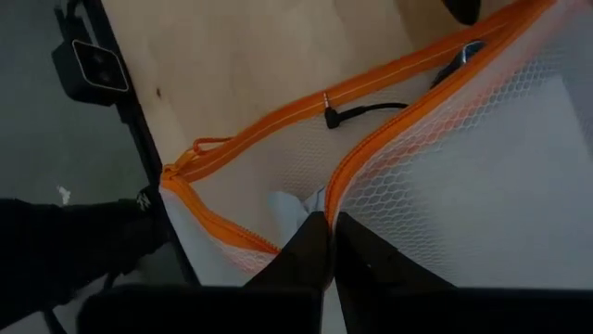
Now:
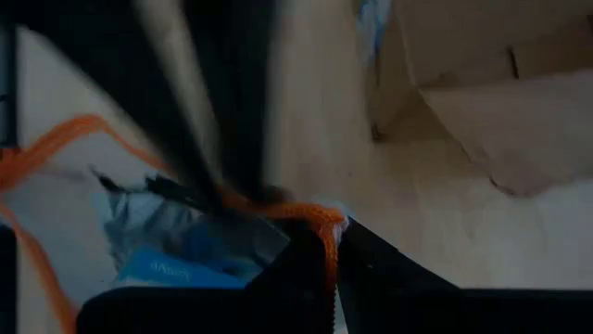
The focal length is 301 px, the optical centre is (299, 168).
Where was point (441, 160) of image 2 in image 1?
out of view
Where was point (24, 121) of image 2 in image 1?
[118, 29]
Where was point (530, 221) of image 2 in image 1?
out of view
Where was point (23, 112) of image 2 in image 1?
[113, 19]
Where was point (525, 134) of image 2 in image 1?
out of view
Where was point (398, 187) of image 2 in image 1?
out of view
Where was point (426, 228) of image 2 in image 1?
out of view
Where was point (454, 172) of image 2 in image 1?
out of view
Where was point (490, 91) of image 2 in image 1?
out of view
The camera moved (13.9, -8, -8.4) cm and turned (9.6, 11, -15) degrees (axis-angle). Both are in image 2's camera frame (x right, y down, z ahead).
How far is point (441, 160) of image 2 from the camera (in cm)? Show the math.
Same point in image 1: out of view, so can't triangulate
Depth ≈ 34.0 cm
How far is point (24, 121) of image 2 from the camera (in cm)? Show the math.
Same point in image 1: (118, 29)
Lens distortion: small
With the camera's turn undone = (118, 29) rotated by (-9.6, -11, 15) degrees = (88, 22)
Parallax in y = 22 - 121 = -99 px
Pixels from centre = 22 - 168 = -146 px
Depth = (focal length * move down - pixels from centre * move ahead) / parallax = (301 * (-8) - (-146) * (-8.4)) / (-99) = (-2408 - 1226.4) / (-99) = -3634.4 / (-99) = 36.7 cm
